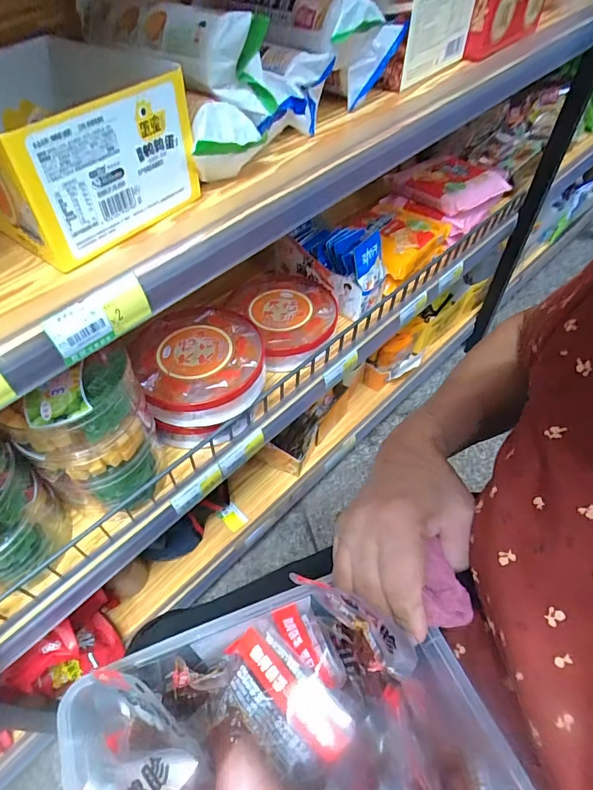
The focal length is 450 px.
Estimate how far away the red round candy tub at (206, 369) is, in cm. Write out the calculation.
Edges: (132, 368), (265, 368)
Physical size ≈ 18.0 cm
Size in pixels = 265 − 132 = 133 px
Distance from the camera = focal length × physical size / size in pixels = 450 × 18.0 / 133 = 60.9 cm
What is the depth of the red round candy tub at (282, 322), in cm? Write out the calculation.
Edges: (250, 280), (303, 361)
Physical size ≈ 15.7 cm
Size in pixels = √((303 − 250)² + (361 − 280)²) = 97 px
Distance from the camera = focal length × physical size / size in pixels = 450 × 15.7 / 97 = 72.8 cm
